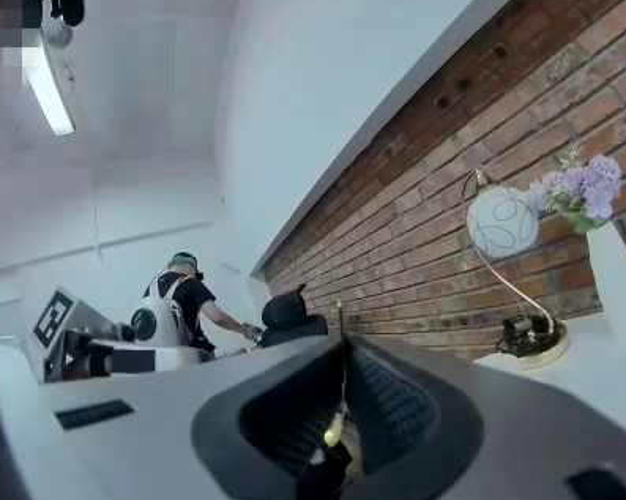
[request] Guess how far the spot at pixel [336, 338] is from the lens.
[reply] 11 cm
[request] The spot at pixel [223, 133] or the spot at pixel [330, 76]: which one is farther away from the camera?
[reply] the spot at pixel [223, 133]
[request] Who is nearer to the camera, the spot at pixel [541, 246] or the spot at pixel [445, 7]?
[reply] the spot at pixel [445, 7]
[request] Of the two, the spot at pixel [186, 43] and the spot at pixel [229, 251], which is closest to the camera?
[reply] the spot at pixel [186, 43]
